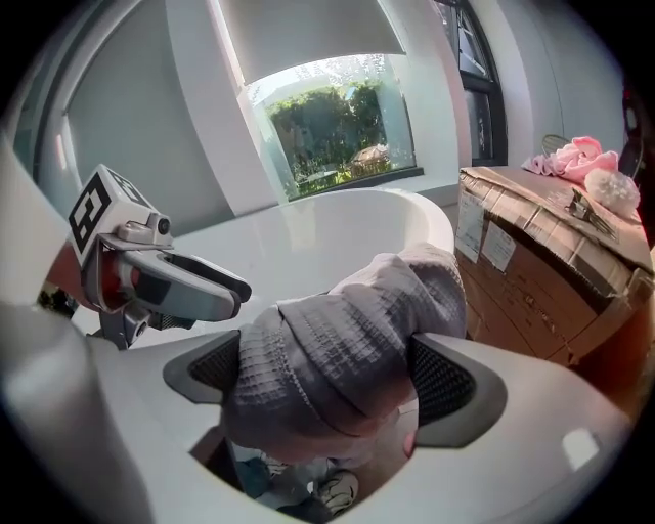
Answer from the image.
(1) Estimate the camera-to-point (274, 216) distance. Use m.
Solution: 0.544 m
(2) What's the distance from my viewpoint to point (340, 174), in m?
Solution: 0.879 m
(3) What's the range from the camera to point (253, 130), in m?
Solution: 0.473 m
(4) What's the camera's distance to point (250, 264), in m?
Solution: 0.613 m
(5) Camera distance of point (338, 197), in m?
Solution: 0.498 m
